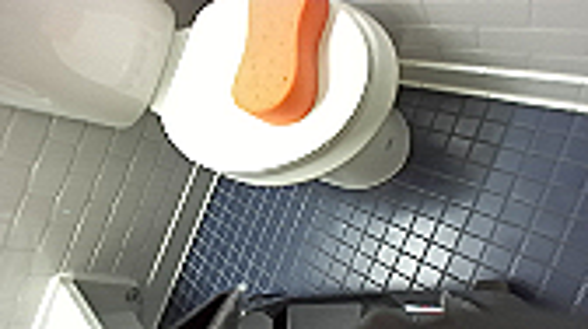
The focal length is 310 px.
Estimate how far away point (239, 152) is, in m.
0.525
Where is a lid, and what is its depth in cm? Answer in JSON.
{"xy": [229, 124], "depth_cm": 55.7}
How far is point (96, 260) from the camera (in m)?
0.987
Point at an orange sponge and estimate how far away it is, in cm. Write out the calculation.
Location: (281, 54)
Endpoints: (243, 55), (316, 65)
Size in pixels = √((316 − 243)² + (65 − 55)²) = 74 px
Real size ≈ 11.1 cm
Distance from the camera = focal length × real size / size in pixels = 310 × 11.1 / 74 = 46.5 cm
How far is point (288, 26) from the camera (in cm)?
43.0
